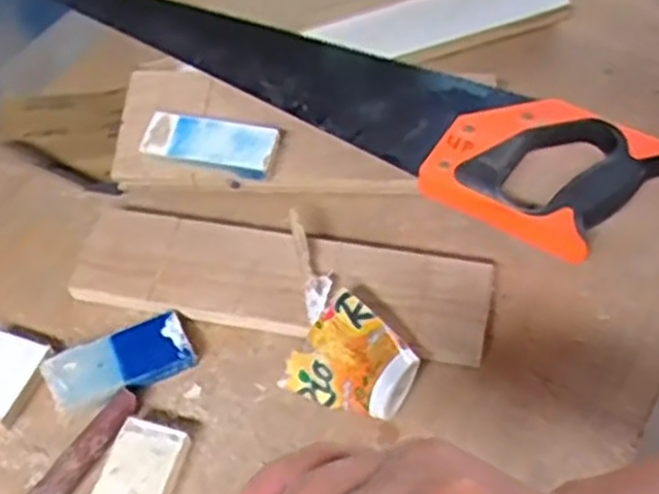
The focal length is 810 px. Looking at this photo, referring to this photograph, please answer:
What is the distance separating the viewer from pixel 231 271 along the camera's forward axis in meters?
0.545

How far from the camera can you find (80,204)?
23.44 inches

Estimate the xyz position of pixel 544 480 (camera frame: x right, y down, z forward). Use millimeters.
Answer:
(125, 136, 475)

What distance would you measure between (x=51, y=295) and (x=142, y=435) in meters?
0.139

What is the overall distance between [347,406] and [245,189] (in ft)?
0.609

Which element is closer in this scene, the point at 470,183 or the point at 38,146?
the point at 470,183

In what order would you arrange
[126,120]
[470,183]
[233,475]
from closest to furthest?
[233,475] → [470,183] → [126,120]

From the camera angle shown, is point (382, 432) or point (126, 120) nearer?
point (382, 432)

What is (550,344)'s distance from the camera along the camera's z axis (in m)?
0.520

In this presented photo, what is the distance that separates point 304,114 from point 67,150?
0.191 meters

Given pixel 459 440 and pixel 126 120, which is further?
pixel 126 120

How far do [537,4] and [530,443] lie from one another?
386 millimetres

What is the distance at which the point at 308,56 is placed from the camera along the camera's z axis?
2.087 ft

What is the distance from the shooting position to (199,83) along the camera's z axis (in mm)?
615

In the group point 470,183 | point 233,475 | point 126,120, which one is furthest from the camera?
point 126,120

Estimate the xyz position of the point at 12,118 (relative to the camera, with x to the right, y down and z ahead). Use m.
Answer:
(-0.258, -0.105, 0.658)

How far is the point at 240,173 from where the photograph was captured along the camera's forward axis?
0.569 metres

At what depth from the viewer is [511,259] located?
551 millimetres

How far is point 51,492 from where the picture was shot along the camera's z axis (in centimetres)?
46.9

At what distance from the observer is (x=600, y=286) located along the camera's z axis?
1.764ft

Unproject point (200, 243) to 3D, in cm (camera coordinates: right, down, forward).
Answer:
(-8.9, -0.2, 55.9)

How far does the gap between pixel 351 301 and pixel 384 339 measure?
0.032 m

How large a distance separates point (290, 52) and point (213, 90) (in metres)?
0.072
